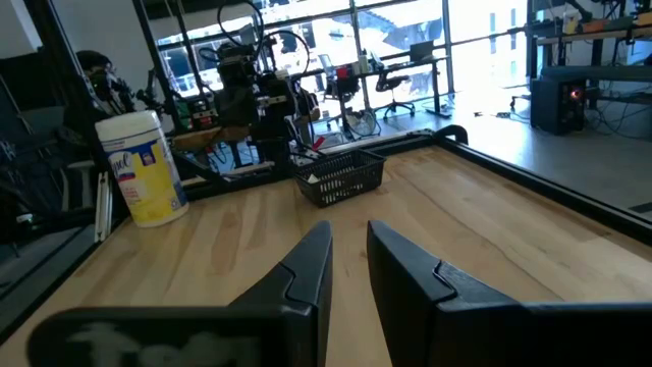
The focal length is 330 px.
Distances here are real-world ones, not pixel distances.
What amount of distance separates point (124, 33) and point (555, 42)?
4.762 m

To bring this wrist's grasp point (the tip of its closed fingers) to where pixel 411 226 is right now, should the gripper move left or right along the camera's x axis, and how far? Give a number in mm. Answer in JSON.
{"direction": "right", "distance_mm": 111}

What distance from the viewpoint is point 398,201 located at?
54.9 centimetres

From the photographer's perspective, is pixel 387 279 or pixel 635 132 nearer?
pixel 387 279

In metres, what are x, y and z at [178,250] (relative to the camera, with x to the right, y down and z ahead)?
(-0.236, 0.110, 0.534)

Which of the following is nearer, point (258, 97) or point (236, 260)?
point (236, 260)

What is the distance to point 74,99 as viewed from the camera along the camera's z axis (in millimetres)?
652

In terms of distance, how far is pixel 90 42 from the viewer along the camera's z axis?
12.745 ft

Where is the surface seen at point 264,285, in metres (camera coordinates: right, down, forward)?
(-0.012, 0.020, 0.065)

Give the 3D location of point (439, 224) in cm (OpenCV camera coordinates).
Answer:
(15.9, 5.8, 45.7)

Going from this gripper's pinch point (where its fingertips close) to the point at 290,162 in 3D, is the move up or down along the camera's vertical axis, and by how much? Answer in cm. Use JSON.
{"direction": "up", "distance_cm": 6.3}

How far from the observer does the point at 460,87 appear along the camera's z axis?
4775 mm

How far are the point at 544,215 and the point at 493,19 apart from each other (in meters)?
5.107

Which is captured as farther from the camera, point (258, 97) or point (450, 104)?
point (450, 104)

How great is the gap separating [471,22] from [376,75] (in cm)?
148.4

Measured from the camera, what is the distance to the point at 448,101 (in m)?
4.828

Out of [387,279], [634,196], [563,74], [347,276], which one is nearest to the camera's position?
[387,279]

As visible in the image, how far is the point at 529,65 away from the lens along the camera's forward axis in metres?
3.742

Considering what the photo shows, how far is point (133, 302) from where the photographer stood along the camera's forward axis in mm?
419

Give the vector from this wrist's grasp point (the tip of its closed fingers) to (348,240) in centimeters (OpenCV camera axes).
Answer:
(2.4, 6.2, 35.6)

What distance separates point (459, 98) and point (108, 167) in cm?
490.7

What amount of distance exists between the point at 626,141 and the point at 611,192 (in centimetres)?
104.3

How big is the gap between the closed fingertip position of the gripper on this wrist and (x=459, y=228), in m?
0.370

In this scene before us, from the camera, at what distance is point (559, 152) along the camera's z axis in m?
2.764

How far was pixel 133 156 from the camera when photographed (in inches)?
23.13

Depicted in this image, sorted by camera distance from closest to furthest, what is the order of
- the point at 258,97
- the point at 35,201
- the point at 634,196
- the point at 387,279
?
the point at 387,279 → the point at 258,97 → the point at 35,201 → the point at 634,196

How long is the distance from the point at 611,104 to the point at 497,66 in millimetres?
1689
